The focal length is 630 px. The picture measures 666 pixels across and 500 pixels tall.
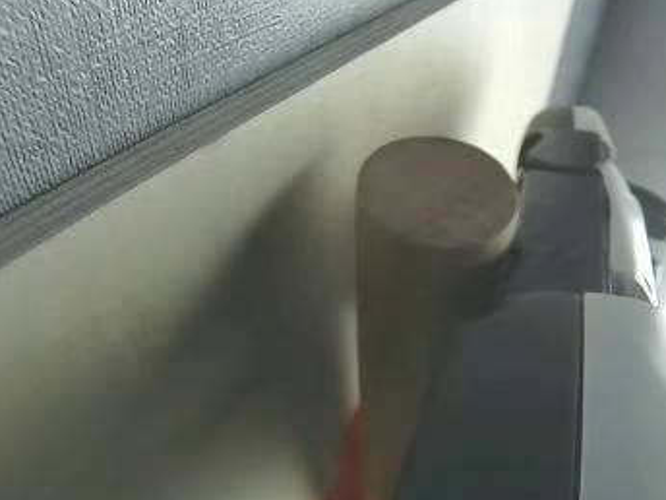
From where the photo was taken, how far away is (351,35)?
4.93 inches

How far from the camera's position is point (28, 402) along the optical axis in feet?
0.249

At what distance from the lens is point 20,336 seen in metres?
0.073

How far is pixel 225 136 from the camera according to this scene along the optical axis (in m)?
0.092

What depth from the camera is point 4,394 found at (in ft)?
0.240

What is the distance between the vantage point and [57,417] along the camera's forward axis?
0.080m

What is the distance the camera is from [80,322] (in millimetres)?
80
